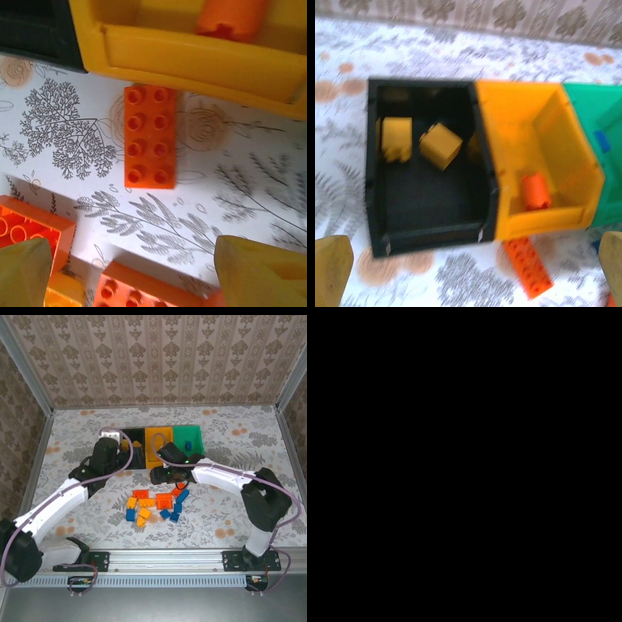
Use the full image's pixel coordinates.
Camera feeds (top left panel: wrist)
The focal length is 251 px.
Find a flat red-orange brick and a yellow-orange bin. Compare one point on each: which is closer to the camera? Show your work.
Flat red-orange brick: at (151, 135), depth: about 15.2 cm
Yellow-orange bin: at (197, 64), depth: about 11.4 cm
Compare the depths: 11.4 < 15.2
Answer: yellow-orange bin
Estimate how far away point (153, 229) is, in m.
0.162
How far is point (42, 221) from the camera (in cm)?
16.3
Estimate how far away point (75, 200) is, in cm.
17.8
